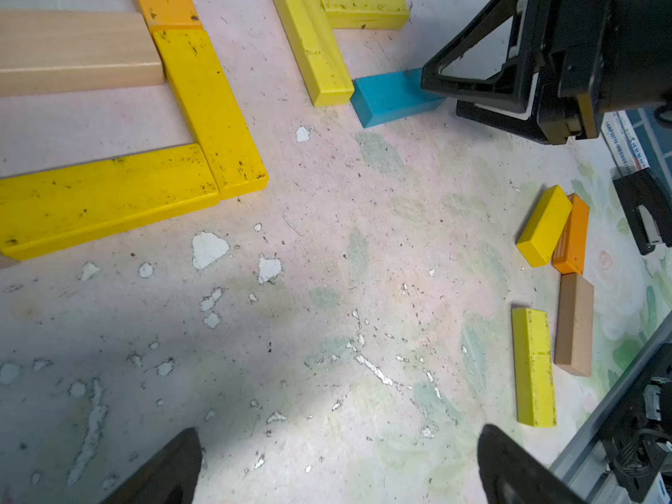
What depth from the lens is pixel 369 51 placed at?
9.68 inches

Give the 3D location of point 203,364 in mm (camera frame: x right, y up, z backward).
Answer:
(-69, -55, -145)

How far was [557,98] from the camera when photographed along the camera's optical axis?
172 millimetres

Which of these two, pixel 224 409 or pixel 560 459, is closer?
pixel 224 409

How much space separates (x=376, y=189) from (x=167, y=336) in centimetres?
16.1

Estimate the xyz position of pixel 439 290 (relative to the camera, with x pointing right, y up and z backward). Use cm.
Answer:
(8.1, -2.9, -22.0)

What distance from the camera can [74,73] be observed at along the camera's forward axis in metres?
0.144

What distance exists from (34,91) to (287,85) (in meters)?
0.133

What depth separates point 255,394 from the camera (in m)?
0.151

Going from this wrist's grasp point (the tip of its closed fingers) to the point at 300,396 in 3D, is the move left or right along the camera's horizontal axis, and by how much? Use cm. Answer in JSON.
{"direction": "left", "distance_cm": 2.1}

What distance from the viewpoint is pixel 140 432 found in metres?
0.128

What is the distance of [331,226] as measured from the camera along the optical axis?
19.4 centimetres

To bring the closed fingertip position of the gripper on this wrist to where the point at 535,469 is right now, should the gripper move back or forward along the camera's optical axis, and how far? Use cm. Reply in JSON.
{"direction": "back", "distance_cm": 2.5}

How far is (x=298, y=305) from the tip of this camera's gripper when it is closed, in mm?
87

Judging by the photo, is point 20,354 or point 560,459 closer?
point 20,354

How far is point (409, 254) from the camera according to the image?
0.707 feet

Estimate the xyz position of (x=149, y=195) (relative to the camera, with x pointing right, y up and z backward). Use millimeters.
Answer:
(-91, 25, -141)

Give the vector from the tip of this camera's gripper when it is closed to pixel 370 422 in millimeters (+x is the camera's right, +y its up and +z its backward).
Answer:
(21, -45, -81)

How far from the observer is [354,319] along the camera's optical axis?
0.185 meters

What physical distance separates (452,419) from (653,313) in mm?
364

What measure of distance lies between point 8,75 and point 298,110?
0.140 metres

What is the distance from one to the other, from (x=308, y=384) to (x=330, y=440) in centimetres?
3.3

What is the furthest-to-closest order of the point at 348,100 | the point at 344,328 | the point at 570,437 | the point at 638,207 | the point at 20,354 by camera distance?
the point at 638,207
the point at 570,437
the point at 348,100
the point at 344,328
the point at 20,354

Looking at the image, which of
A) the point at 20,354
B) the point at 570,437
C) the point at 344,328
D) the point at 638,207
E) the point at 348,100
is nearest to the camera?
the point at 20,354

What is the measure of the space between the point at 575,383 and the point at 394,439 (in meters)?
0.212

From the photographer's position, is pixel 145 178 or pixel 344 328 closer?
pixel 145 178

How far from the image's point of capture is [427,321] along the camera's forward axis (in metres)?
0.208
